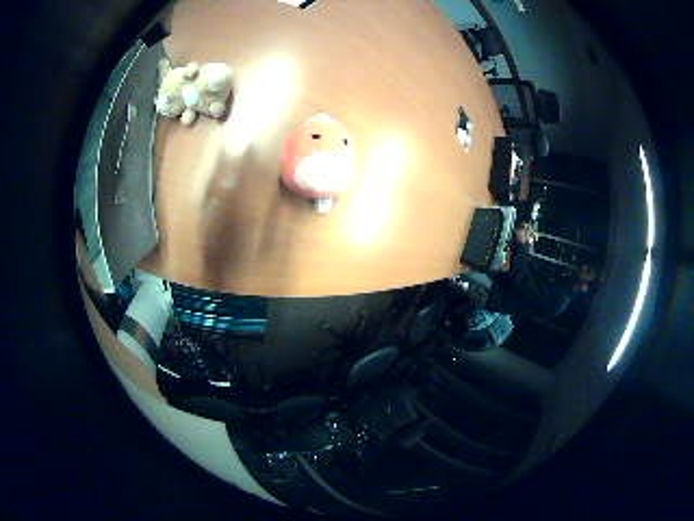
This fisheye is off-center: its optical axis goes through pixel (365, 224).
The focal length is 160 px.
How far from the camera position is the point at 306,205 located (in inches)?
11.73

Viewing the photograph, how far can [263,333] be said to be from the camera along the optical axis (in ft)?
1.049

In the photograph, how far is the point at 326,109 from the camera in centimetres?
27.1

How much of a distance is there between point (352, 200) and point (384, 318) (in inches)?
80.75

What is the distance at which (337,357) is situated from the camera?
1545mm

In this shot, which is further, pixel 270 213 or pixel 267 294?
pixel 267 294

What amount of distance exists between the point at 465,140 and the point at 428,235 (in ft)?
1.554

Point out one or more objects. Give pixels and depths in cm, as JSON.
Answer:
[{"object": "wooden table", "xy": [423, 120], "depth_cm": 43.1}]

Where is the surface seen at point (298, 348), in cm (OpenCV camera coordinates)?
(-67.5, 125.6, 126.3)

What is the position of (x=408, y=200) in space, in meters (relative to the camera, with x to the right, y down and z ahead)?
(0.125, -0.062, 0.462)

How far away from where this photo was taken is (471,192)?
74.4 centimetres

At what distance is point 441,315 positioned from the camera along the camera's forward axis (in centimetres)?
155.8

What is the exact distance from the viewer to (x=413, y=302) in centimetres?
212.4

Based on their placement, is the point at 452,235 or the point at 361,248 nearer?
the point at 361,248

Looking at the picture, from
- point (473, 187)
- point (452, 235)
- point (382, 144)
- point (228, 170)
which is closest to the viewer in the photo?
point (228, 170)

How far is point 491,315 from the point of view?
1.027 meters

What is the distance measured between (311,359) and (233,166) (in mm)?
2025

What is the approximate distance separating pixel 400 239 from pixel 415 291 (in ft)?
6.198
